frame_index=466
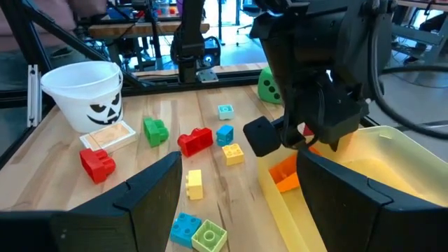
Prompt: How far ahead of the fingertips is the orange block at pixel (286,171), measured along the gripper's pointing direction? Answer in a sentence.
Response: The approach depth from the fingertips to the orange block at pixel (286,171) is about 21 cm.

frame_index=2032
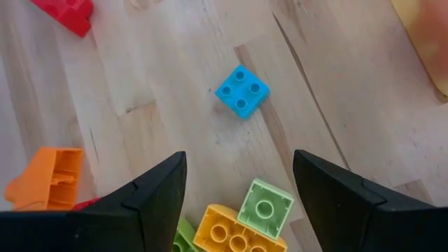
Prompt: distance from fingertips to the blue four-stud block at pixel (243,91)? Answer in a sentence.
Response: Right now, the blue four-stud block at pixel (243,91) is 9 cm from the gripper tips.

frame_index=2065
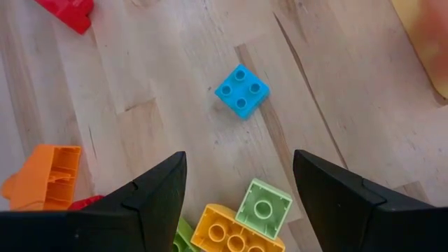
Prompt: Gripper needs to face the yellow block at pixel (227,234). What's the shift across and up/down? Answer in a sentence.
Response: The horizontal and vertical correction to target the yellow block at pixel (227,234) is 1 cm left and 8 cm down.

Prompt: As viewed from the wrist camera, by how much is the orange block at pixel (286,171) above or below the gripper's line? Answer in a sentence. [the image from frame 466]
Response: The up/down move of the end effector in its own frame that lines it up with the orange block at pixel (286,171) is 14 cm down.

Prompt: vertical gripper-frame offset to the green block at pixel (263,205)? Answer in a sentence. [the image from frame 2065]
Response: The gripper's vertical error to the green block at pixel (263,205), expressed in its own frame, is 6 cm down.

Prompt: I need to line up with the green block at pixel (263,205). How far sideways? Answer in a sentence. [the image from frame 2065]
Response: For the fingers to line up with the green block at pixel (263,205), the hand should shift 2 cm right.

